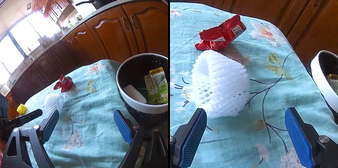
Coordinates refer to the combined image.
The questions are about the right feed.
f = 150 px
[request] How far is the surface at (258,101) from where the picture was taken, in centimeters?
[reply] 22.7 centimeters
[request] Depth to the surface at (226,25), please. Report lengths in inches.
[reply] 8.5 inches
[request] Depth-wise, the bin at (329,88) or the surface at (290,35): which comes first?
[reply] The bin at (329,88)
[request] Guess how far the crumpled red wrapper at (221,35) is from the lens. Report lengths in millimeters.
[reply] 212 millimeters
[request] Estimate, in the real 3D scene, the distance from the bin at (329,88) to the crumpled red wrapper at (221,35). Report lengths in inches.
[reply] 9.3 inches
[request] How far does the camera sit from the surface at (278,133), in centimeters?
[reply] 20.8 centimeters
